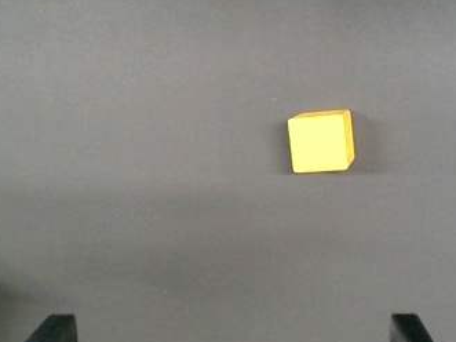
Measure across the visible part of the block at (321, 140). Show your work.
Real size ~ 5.3 cm
Edges: (319, 112), (324, 172)
Apparent size = sqrt((324 - 319)**2 + (172 - 112)**2) = 60 px
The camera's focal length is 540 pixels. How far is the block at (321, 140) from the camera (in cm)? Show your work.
Distance = focal length * real size / apparent size = 540 * 5.3 / 60 = 47.7 cm
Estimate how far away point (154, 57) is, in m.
0.541
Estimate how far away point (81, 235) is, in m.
0.585
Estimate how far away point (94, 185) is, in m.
0.573
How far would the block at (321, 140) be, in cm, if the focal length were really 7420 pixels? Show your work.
Distance = focal length * real size / apparent size = 7420 * 5.3 / 60 = 655.4 cm
